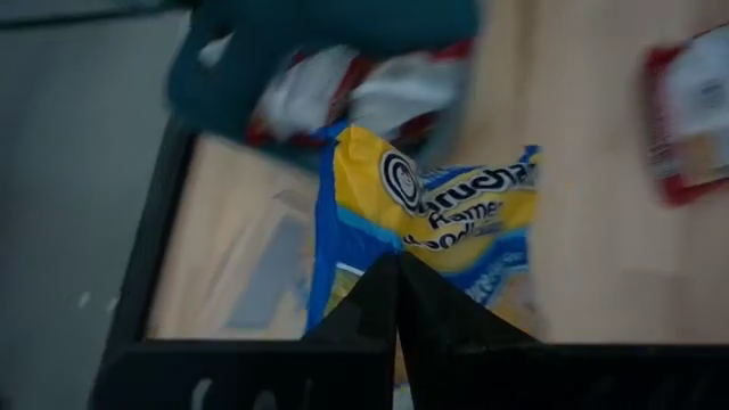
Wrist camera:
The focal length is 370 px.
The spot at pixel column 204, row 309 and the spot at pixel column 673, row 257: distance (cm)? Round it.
about 46 cm
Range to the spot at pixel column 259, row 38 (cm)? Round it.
about 42 cm
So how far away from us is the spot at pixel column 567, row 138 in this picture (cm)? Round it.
about 34 cm
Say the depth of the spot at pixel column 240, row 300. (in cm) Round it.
about 40 cm
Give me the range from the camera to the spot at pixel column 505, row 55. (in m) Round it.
about 0.38 m
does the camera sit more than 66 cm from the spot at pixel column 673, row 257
no
